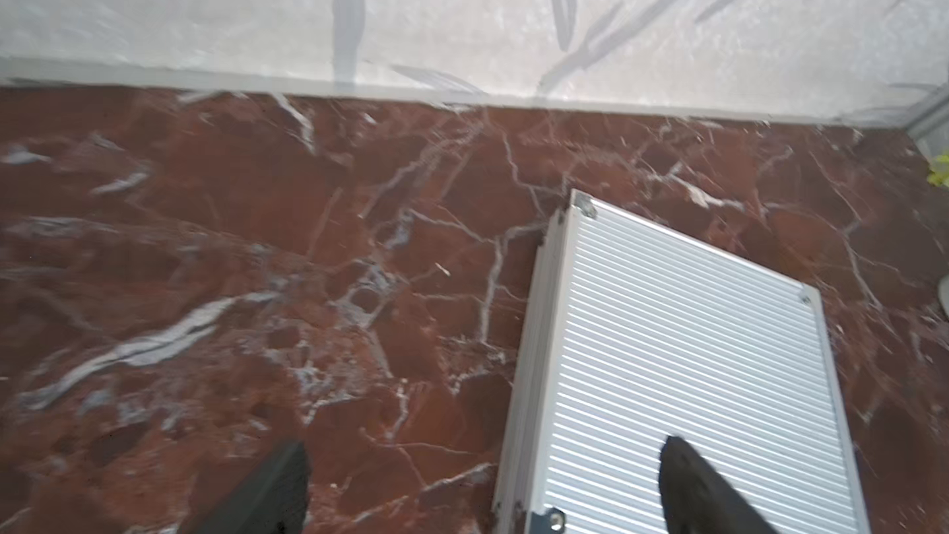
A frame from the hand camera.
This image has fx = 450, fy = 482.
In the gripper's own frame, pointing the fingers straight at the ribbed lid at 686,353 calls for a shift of 13 cm right and 11 cm down.
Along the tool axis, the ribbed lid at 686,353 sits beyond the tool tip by 15 cm.
